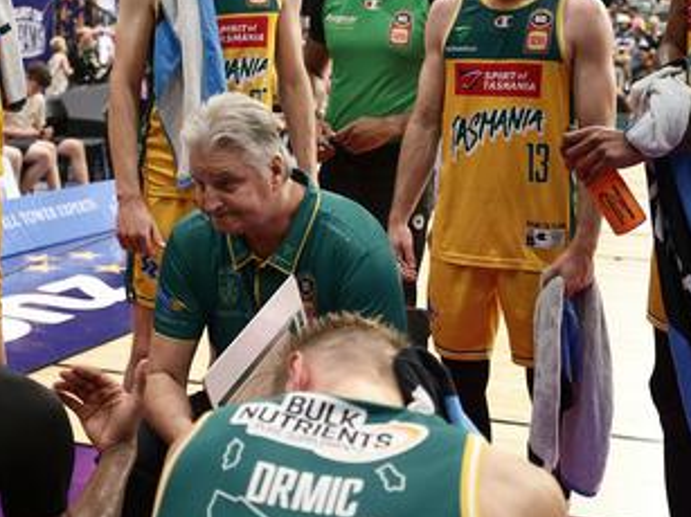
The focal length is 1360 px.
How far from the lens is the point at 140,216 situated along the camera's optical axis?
3874 millimetres

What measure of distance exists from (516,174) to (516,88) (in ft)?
0.80

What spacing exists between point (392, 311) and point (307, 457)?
1.19 m

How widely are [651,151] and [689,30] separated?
1.94 ft

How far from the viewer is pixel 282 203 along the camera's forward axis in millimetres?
2855

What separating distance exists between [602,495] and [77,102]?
8.94m

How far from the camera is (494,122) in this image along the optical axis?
12.7 feet

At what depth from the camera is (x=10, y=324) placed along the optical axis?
6388 millimetres

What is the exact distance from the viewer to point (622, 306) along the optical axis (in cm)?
776

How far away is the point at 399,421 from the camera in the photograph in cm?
183

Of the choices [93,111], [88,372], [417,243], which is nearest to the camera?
[88,372]

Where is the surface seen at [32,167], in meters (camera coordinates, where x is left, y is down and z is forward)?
(2.31, -0.67, 10.00)

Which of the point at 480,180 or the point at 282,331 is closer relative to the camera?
the point at 282,331

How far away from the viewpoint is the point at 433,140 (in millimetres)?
4069

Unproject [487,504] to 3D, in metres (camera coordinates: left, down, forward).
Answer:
(-0.18, 0.31, 1.73)

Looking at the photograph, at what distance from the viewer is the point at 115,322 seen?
6854mm

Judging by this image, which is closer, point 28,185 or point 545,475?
point 545,475

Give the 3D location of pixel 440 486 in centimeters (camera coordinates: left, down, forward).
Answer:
(-12, 29, 172)

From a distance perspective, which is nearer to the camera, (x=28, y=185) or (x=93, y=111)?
(x=28, y=185)

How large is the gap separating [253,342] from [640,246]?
814 centimetres

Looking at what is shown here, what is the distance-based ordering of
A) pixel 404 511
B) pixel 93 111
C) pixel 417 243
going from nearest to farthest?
1. pixel 404 511
2. pixel 417 243
3. pixel 93 111

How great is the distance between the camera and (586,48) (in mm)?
3734

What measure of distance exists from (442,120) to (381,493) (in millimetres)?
2423
